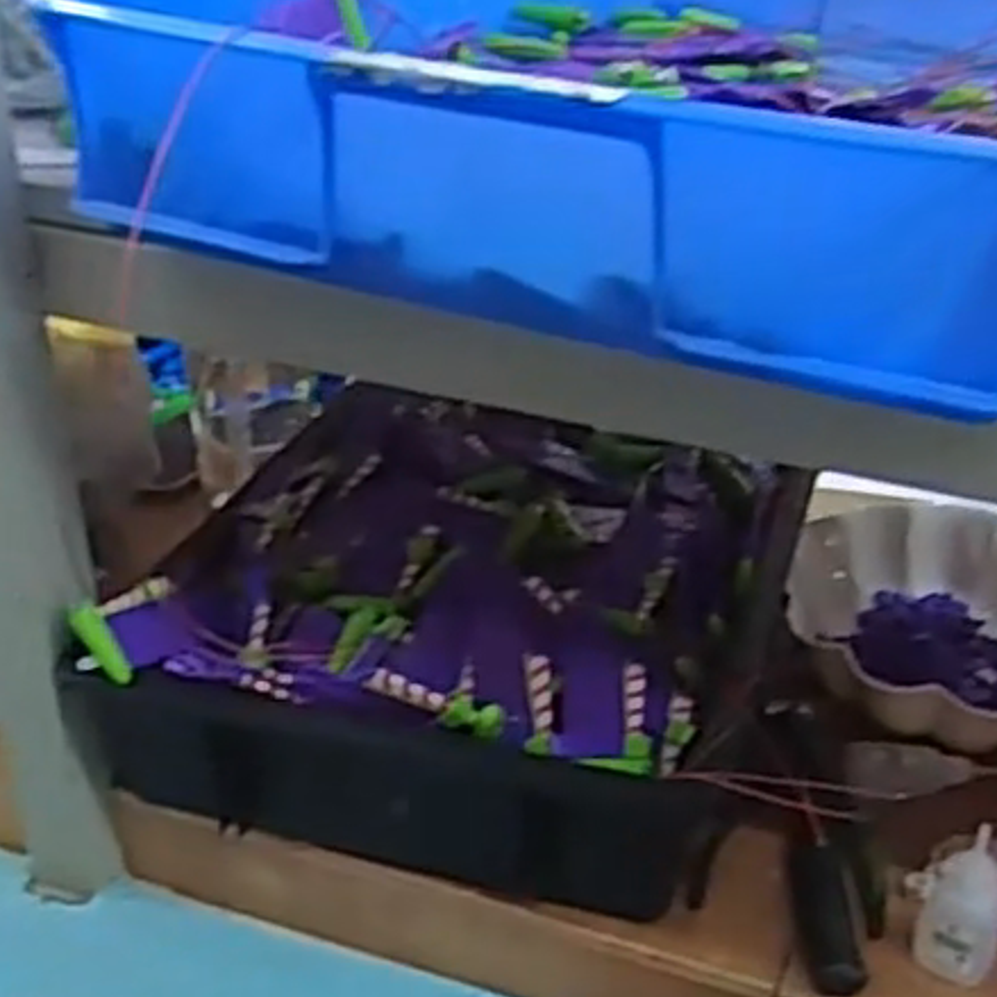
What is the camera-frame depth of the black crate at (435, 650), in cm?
75.1
